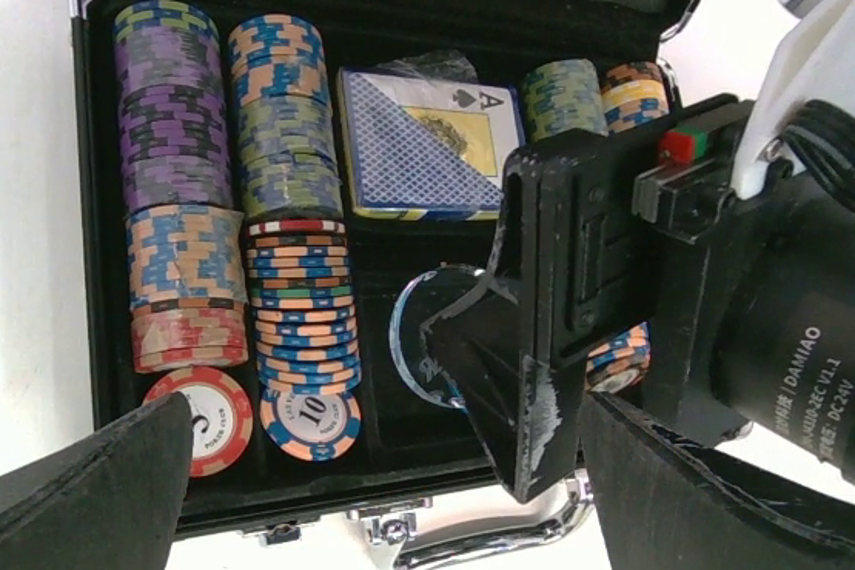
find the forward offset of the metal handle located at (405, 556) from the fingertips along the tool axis About 0.022 m, forward only.
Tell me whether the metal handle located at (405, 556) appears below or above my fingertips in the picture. In the picture, the metal handle located at (405, 556) is below the fingertips.
